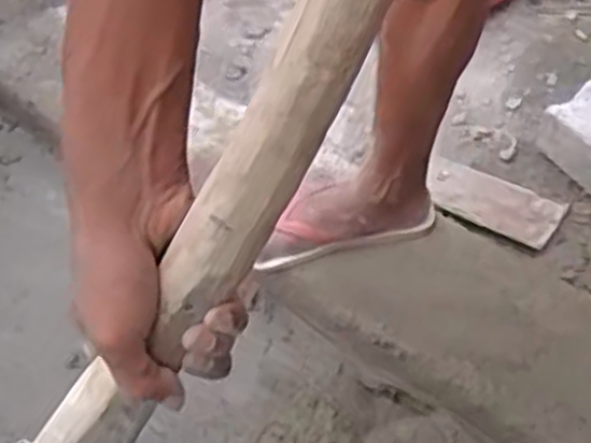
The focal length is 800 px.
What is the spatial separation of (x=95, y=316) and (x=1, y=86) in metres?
0.994

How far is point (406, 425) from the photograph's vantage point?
90.4cm

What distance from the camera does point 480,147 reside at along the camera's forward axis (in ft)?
4.022

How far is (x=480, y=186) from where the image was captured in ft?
3.783

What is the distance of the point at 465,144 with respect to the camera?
4.049 feet

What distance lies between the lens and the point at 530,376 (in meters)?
0.848

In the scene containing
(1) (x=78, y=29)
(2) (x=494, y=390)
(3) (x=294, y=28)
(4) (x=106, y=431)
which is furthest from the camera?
(2) (x=494, y=390)

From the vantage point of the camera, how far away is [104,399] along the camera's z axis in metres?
0.425

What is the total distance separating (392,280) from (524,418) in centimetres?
22.2

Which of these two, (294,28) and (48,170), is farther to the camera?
(48,170)

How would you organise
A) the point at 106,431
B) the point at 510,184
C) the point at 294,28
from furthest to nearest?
the point at 510,184
the point at 106,431
the point at 294,28

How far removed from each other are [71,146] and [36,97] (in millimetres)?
948

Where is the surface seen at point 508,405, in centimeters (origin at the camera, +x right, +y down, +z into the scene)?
(22.4, 19.4, 83.0)

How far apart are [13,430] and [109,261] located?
686 millimetres

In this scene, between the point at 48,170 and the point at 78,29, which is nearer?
the point at 78,29

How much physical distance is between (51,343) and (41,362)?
0.095 feet

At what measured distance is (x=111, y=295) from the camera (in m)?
0.375

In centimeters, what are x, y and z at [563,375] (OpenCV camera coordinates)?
(28.8, 16.6, 84.5)

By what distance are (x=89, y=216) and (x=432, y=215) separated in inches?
26.35

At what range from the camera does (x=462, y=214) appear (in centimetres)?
112.0

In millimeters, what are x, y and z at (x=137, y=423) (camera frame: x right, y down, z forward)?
(-86, 110, 444)

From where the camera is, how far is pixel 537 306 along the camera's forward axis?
0.920 meters

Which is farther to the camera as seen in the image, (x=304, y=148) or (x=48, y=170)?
(x=48, y=170)
